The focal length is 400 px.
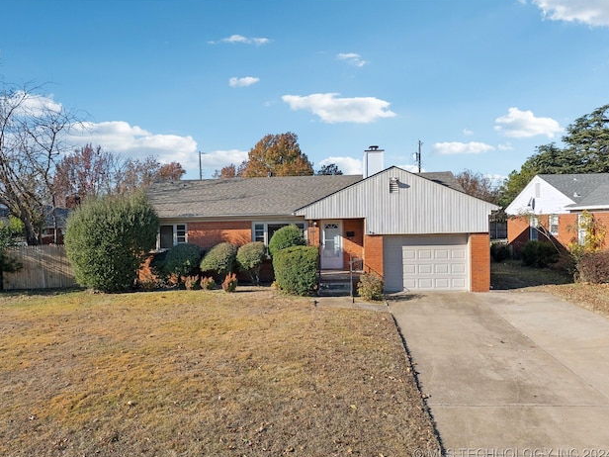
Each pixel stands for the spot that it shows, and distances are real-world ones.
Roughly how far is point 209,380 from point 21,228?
2362cm

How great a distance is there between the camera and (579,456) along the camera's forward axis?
4.60 meters

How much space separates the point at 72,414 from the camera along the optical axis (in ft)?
17.7

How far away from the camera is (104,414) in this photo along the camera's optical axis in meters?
5.38

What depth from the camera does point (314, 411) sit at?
17.9 ft

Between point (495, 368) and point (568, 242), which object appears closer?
point (495, 368)

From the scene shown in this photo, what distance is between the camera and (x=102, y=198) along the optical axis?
609 inches

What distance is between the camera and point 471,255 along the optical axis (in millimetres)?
14768

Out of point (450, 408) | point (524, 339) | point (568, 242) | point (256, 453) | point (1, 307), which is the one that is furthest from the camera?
point (568, 242)

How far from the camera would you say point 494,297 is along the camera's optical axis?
1395 centimetres

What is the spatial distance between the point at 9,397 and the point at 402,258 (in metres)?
12.4

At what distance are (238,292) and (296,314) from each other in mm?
4029

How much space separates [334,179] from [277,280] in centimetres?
854

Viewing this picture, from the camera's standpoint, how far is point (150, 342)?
8.75m

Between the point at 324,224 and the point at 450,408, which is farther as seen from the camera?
the point at 324,224

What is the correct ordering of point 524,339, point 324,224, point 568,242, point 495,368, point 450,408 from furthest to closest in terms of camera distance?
point 568,242, point 324,224, point 524,339, point 495,368, point 450,408

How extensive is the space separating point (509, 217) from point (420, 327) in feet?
54.8

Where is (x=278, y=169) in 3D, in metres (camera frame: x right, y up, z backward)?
(-2.94, 6.55, -44.60)

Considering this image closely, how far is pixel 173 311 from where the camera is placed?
11.9 m

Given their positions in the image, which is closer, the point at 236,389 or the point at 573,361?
the point at 236,389

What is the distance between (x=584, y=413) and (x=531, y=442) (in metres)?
1.39

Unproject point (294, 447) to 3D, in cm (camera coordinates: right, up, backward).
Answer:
(-12, -253, -461)

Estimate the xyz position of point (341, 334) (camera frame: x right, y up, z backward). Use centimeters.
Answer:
(85, -243, -914)
